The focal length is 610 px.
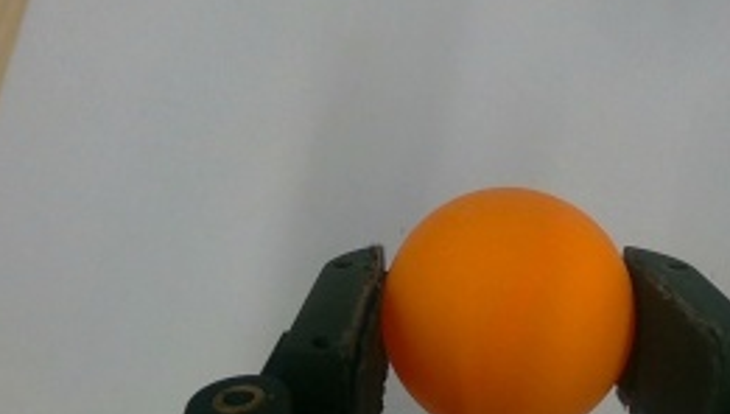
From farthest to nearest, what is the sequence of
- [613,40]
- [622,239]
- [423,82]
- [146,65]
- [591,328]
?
1. [146,65]
2. [423,82]
3. [613,40]
4. [622,239]
5. [591,328]

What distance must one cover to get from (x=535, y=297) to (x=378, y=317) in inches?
0.87

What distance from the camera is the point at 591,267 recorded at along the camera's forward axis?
0.245ft

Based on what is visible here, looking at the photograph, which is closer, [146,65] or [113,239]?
[113,239]

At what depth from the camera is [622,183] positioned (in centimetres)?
23.5

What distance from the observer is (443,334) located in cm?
7.5

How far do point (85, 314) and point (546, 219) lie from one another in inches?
11.25

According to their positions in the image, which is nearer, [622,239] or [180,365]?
[622,239]

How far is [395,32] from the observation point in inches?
11.43

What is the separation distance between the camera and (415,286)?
7.9 cm

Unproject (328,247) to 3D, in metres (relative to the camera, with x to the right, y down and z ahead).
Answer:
(-0.015, 0.018, 0.274)

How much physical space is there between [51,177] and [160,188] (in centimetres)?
6.7

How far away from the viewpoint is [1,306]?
33.0cm

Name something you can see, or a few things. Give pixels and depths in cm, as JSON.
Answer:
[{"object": "orange ball", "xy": [507, 309], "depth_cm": 7.2}]

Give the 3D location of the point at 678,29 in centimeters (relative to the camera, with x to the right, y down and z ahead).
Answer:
(13.0, -7.4, 24.3)

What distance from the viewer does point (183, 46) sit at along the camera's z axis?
33.2 cm

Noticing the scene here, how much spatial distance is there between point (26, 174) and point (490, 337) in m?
0.335

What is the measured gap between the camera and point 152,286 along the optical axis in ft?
0.989
